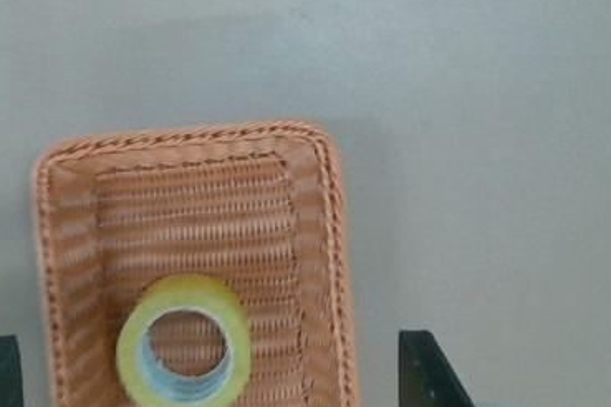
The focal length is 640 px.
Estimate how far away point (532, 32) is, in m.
0.56
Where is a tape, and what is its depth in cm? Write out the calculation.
Position in the image: (169, 396)
Edges: (116, 348), (250, 348)
Size in pixels = 250 − 116 = 134 px
Physical size ≈ 10.8 cm
Depth = focal length × physical size / size in pixels = 640 × 10.8 / 134 = 51.6 cm
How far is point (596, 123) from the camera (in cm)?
56.4
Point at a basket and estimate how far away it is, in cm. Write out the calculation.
Position in the image: (232, 202)
Edges: (49, 333), (350, 309)
Size in pixels = √((350 − 49)² + (333 − 309)²) = 302 px
Physical size ≈ 24.2 cm
Depth = focal length × physical size / size in pixels = 640 × 24.2 / 302 = 51.3 cm
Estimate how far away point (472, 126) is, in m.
0.56
